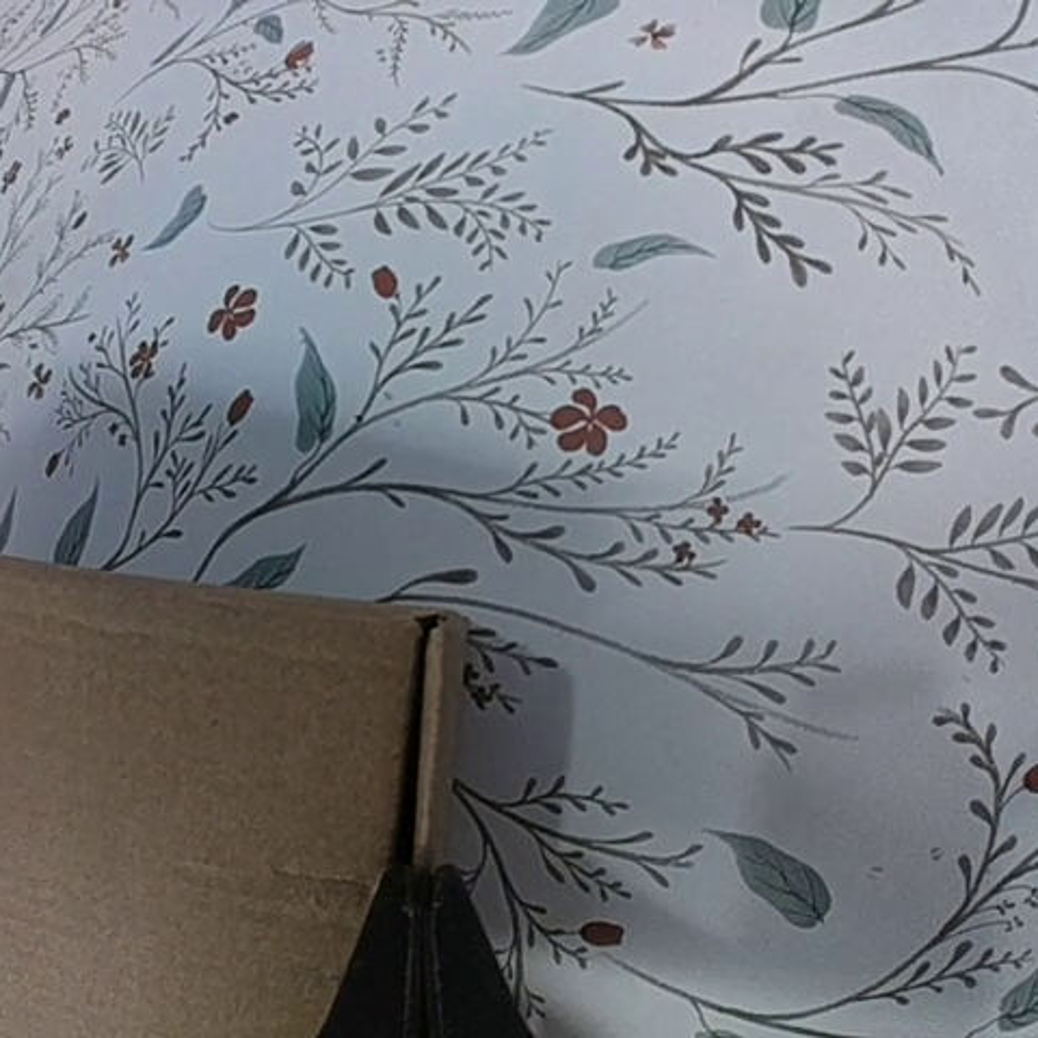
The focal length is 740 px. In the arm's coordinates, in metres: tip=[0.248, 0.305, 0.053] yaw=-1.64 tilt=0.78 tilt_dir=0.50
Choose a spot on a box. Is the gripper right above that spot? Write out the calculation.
Box: pixel (35, 801)
Spot straight below the gripper: (532, 826)
Offset right in the picture ~ -0.079 m
Offset up in the picture ~ 0.006 m
Picture right, in the arm's axes = (cos(yaw), sin(yaw)) = (cos(-1.64), sin(-1.64)) = (-0.069, -0.998)
Picture up, in the arm's axes = (-sin(yaw), cos(yaw)) = (0.998, -0.069)
Move = offset right * picture right + offset up * picture up = -0.079 * (-0.069, -0.998) + 0.006 * (0.998, -0.069) = (0.011, 0.078) m
Target = tip + move = (0.248, 0.305) + (0.011, 0.078) = (0.259, 0.383) m
Length of the move = sqrt(0.011**2 + 0.078**2) = 0.079 m
Lined up (within 0.02 m)? 0.079 >= 0.02, so no
